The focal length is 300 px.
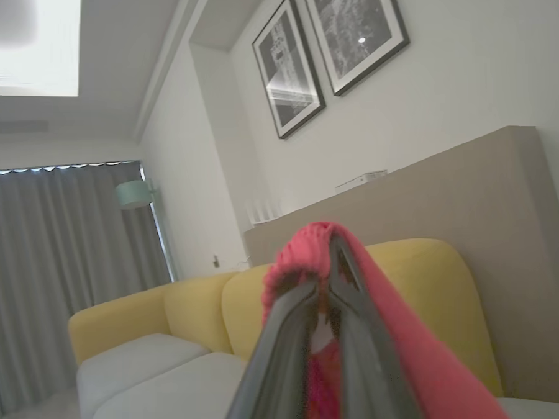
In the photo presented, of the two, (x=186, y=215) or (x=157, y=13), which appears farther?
(x=186, y=215)

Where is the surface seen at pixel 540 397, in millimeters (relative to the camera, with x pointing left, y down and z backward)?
(-666, 485, -657)

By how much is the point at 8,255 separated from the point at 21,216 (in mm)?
368

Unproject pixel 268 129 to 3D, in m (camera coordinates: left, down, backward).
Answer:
(0.063, -0.505, -1.968)

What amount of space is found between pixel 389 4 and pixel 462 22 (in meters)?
0.300

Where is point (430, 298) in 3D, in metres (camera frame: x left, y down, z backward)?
(-0.339, 0.200, -0.637)

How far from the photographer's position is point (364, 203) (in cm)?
107.0

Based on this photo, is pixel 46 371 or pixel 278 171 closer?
pixel 278 171

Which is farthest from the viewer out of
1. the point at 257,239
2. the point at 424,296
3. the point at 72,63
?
the point at 72,63

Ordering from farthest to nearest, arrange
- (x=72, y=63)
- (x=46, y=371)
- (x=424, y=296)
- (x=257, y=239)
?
(x=46, y=371) → (x=72, y=63) → (x=257, y=239) → (x=424, y=296)

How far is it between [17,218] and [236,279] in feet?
8.763

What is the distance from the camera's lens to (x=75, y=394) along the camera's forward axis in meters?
2.569

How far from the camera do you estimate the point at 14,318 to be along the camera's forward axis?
2.788 m

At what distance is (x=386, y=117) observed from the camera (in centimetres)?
124.2

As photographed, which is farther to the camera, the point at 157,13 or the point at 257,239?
the point at 157,13

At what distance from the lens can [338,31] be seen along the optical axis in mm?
1345

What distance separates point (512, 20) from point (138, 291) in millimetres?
3579

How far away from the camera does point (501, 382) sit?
0.722 metres

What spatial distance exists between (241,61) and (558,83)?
1810 mm

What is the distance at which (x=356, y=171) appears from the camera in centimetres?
142.2

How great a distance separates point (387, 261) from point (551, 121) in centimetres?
65.3

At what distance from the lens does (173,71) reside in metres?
2.370

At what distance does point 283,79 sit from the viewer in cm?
170.2
